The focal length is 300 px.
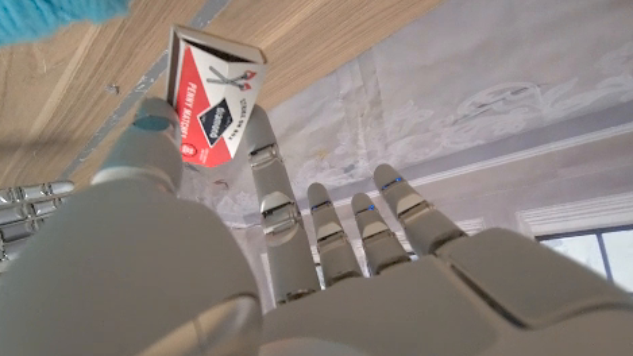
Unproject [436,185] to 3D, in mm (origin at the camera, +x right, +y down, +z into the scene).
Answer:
(168, 11, 433)

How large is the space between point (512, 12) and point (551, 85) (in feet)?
0.311

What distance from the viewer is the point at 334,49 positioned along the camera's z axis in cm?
45.1

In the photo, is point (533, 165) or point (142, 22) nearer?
point (142, 22)

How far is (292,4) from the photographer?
32.6cm

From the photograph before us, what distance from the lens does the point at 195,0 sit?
0.899 ft

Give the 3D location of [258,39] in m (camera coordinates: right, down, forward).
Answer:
(-0.069, -0.147, 0.363)

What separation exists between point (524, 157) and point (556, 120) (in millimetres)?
47

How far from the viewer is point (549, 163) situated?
367 mm

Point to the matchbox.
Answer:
(216, 100)

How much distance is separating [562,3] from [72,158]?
2.384 ft

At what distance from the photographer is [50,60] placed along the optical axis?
27.9cm

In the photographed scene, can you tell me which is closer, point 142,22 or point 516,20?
point 142,22

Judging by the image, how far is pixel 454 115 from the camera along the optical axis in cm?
42.2

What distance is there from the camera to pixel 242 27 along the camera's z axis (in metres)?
0.332

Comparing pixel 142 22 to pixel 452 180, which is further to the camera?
pixel 452 180

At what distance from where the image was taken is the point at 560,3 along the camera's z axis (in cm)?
36.9

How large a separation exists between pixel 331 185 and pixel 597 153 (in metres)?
0.337
